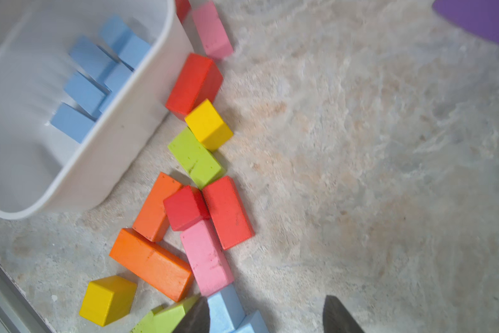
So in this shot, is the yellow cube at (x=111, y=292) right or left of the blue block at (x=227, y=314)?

Left.

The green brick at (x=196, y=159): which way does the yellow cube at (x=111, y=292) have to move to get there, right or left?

Right.

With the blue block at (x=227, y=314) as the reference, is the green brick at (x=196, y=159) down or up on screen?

Up.

